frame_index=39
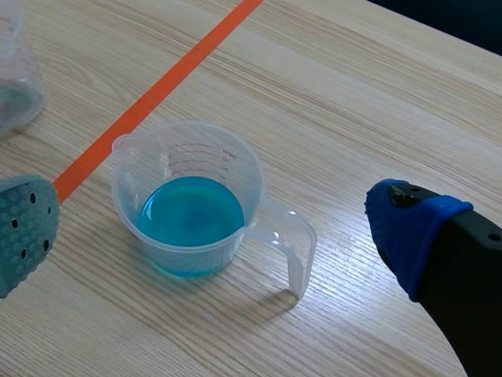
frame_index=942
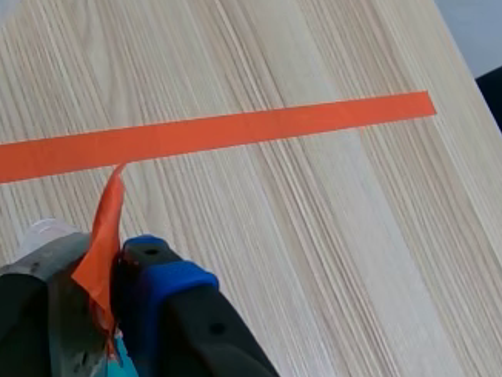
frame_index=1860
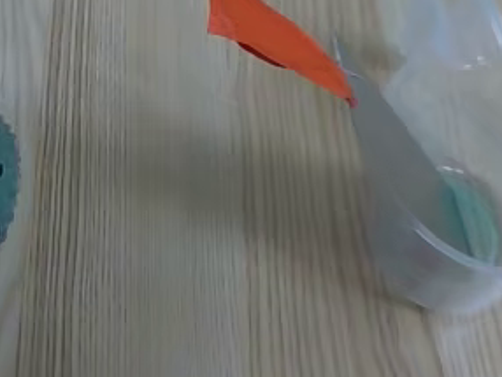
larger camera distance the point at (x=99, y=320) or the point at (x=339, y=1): The point at (x=339, y=1)
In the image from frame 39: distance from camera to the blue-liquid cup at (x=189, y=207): 29.0 centimetres
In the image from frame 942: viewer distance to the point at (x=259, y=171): 36.6 centimetres
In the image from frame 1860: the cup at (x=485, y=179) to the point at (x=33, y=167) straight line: 21.0 centimetres
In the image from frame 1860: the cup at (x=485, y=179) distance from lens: 32.2 centimetres
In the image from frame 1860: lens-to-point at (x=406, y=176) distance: 32.4 centimetres
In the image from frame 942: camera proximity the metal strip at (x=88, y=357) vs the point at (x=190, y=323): The point at (x=190, y=323)
